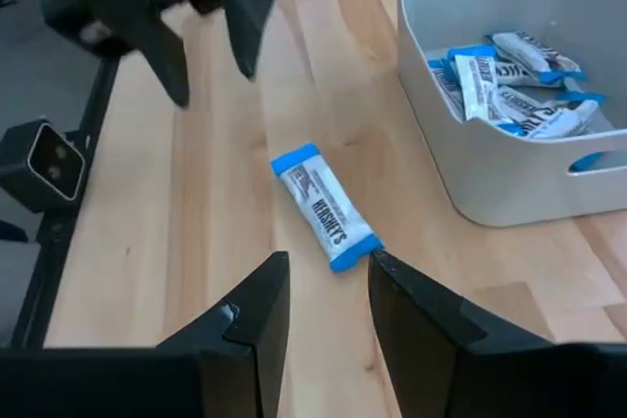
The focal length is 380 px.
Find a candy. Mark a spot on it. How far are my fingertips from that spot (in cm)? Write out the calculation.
Where the fingertips would meet: pixel (338, 272), depth ≈ 10.9 cm
Candy: pixel (323, 209), depth ≈ 23.0 cm
Ahead = object depth − fingertip depth = 23.0 − 10.9 = 12.1 cm
Right of the fingertips ≈ 0.3 cm
Down from the fingertips ≈ -1.7 cm
Straight-line distance = √(ahead² + right² + down²) = √(12.1² + 0.3² + (-1.7)²) = 12.2 cm
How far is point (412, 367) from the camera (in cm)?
7.7
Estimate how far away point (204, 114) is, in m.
0.314
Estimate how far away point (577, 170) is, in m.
0.232
